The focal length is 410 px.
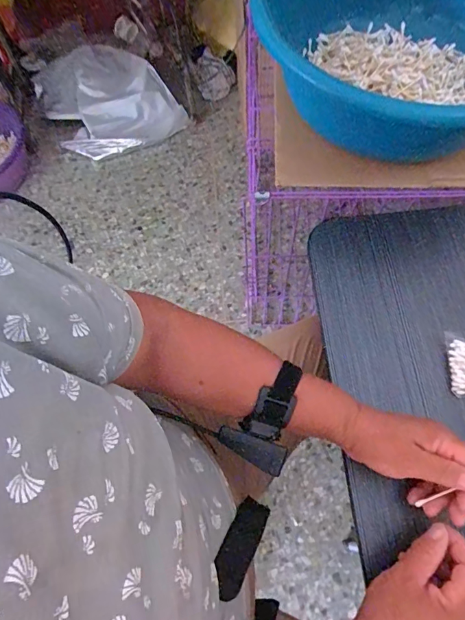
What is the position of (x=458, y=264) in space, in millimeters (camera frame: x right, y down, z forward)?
(286, -58, 517)

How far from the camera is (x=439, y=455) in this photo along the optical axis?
35.8 cm

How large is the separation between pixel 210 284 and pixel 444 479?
76.8cm

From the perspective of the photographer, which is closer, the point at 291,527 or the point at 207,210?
the point at 291,527

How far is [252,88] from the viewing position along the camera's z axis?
38.61 inches

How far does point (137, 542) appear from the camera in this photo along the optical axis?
0.237m

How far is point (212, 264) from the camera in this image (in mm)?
1063

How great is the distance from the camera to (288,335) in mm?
566

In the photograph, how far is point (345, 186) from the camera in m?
0.565

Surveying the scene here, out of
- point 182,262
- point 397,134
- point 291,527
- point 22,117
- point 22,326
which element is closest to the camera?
point 22,326

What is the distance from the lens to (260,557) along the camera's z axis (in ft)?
2.674

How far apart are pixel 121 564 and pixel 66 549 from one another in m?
0.037

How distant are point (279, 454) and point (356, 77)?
500 millimetres

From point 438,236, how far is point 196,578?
0.478 meters

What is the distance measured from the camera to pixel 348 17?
0.578 metres

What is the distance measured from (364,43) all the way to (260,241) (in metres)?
0.539

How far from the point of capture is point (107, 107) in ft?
3.680

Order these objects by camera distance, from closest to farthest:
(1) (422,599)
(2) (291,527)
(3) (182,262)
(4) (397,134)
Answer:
1. (1) (422,599)
2. (4) (397,134)
3. (2) (291,527)
4. (3) (182,262)

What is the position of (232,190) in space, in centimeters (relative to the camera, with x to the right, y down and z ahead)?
(0.1, -32.8, 111.8)

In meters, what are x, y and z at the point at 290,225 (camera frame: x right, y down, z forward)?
(0.153, -0.222, 1.076)

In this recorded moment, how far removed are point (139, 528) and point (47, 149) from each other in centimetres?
125.6

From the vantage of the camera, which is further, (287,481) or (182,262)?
(182,262)

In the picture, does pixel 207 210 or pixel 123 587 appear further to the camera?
pixel 207 210
